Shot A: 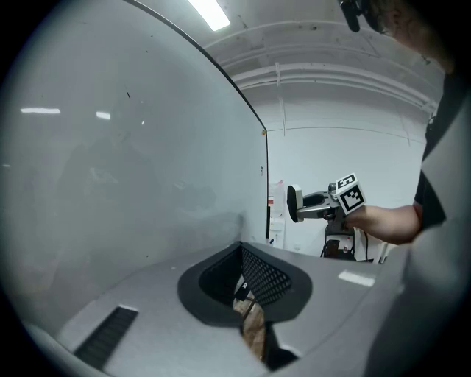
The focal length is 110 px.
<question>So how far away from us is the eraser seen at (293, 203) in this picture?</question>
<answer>1.0 feet.</answer>
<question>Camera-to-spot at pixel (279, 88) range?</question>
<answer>5.0 feet.</answer>
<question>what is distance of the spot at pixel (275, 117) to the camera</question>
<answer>5.2 feet.</answer>
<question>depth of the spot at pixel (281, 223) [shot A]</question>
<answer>4.5 feet.</answer>
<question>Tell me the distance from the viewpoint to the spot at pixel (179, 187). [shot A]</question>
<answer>0.6 feet.</answer>
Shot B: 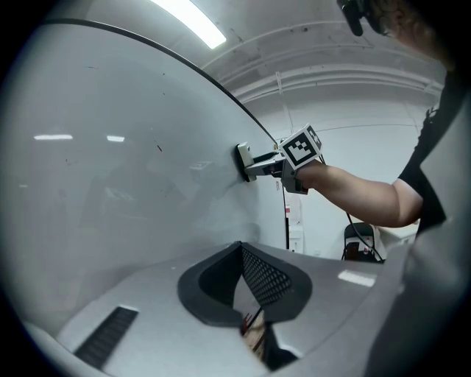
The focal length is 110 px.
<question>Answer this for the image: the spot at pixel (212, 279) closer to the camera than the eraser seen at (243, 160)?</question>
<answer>Yes.</answer>
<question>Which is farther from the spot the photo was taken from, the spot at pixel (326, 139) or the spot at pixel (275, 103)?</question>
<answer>The spot at pixel (275, 103).</answer>
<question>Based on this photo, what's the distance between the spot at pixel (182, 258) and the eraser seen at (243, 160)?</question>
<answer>0.9 feet.</answer>
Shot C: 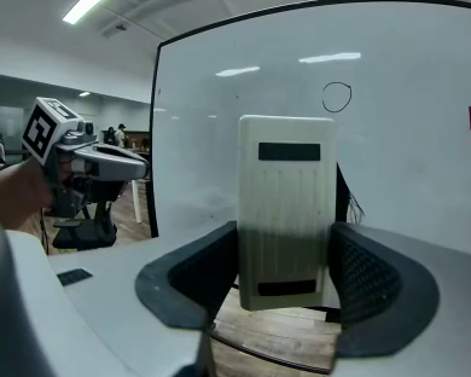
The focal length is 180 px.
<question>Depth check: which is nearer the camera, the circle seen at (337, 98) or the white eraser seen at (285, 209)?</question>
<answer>The white eraser.</answer>
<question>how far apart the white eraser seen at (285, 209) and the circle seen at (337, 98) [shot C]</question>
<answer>1.3 feet.</answer>
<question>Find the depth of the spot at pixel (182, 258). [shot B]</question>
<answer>0.5 feet.</answer>
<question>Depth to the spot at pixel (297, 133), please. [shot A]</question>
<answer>4.8 feet.</answer>
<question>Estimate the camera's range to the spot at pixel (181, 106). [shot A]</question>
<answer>0.6 feet.</answer>
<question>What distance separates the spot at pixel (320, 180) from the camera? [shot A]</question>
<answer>4.4 feet.</answer>
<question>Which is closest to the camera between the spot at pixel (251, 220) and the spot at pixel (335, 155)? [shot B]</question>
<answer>The spot at pixel (251, 220).</answer>
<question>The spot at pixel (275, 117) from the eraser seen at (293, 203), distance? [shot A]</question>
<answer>6.0 feet.</answer>
